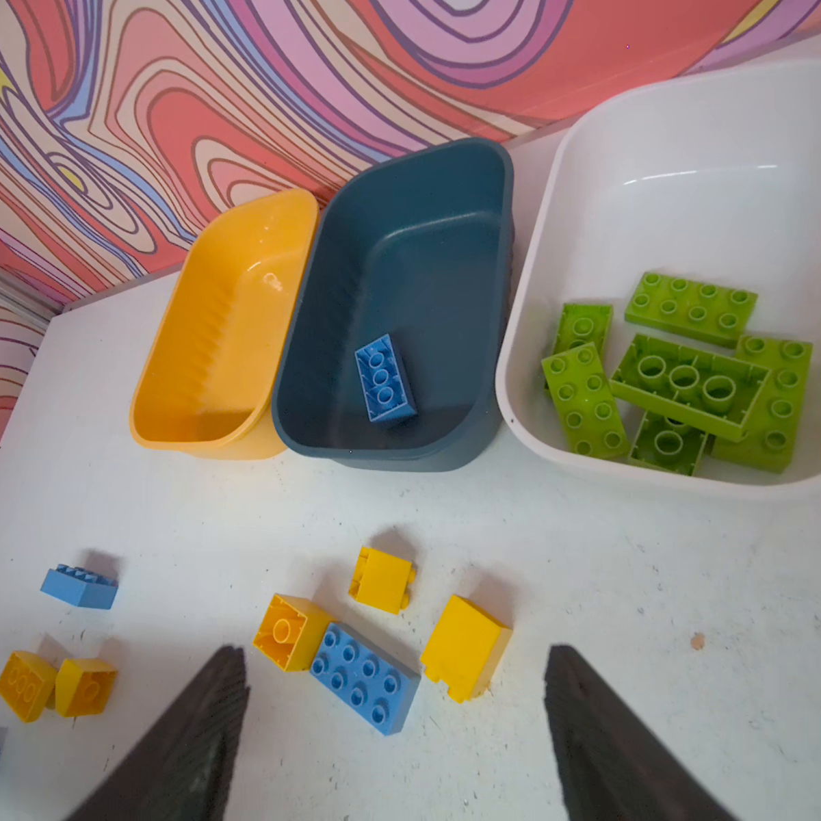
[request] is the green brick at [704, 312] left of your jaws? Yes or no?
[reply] No
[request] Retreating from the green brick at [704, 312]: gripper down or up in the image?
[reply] Down
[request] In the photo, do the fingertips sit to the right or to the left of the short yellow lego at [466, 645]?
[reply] Left
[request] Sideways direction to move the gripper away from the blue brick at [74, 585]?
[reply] Right
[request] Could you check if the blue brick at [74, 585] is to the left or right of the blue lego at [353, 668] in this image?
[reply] Left
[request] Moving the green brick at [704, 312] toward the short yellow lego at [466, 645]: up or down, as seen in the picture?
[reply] Down
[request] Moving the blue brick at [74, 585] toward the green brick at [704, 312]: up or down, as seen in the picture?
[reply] Up
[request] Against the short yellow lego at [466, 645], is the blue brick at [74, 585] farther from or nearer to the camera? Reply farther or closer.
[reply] Farther
